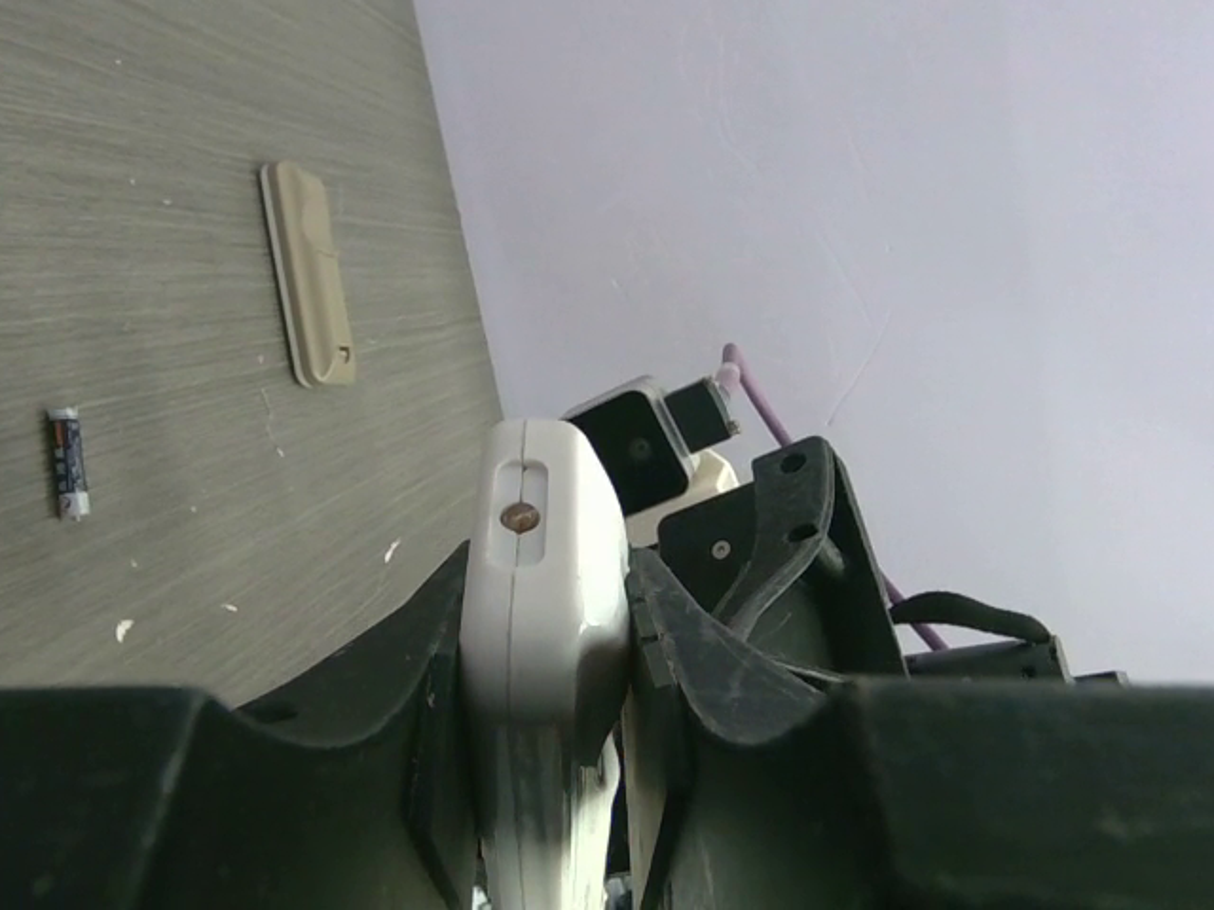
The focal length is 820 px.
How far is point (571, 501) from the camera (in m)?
0.11
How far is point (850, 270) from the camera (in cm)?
74.1
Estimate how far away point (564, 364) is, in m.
0.81
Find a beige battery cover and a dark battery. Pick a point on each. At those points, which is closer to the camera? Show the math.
Beige battery cover: at (294, 190), depth ≈ 47.7 cm
Dark battery: at (65, 416), depth ≈ 31.0 cm
Compare the depths: 31.0 < 47.7
Answer: dark battery
